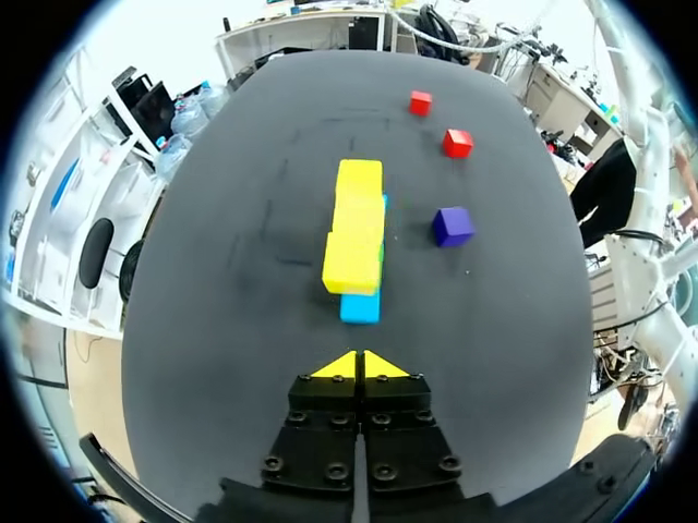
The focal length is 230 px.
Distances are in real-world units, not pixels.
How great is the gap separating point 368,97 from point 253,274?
1.138 feet

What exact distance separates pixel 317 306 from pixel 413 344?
96 mm

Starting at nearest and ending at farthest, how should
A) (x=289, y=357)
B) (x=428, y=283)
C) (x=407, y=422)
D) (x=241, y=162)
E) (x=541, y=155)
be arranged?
(x=407, y=422), (x=289, y=357), (x=428, y=283), (x=241, y=162), (x=541, y=155)

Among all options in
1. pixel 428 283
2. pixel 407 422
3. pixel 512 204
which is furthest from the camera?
pixel 512 204

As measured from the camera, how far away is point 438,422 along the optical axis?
17.2 cm

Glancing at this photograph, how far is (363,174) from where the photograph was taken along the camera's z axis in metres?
0.151

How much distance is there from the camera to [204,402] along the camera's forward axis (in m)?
0.172

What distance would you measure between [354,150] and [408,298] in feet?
0.655

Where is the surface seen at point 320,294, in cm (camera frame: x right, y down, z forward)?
(-3.7, 2.6, 21.5)

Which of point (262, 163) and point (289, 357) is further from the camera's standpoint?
point (262, 163)

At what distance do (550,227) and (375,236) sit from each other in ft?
0.953

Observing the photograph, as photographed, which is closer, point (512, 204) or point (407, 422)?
point (407, 422)

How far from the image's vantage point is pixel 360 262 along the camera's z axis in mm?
130

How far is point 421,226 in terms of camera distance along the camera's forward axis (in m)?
0.239

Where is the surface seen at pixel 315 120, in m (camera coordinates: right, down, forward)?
(-0.068, -0.228, 0.301)

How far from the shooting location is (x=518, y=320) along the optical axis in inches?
7.99

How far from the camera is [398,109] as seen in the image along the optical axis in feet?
1.025

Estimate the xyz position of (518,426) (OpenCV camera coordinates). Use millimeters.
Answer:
(177, 178, 161)

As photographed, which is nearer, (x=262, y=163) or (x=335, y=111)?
(x=262, y=163)

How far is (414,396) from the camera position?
0.068 m

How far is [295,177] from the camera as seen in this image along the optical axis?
0.261 metres

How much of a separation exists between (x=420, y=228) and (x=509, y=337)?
0.155 metres

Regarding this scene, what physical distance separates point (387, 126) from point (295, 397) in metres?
0.345
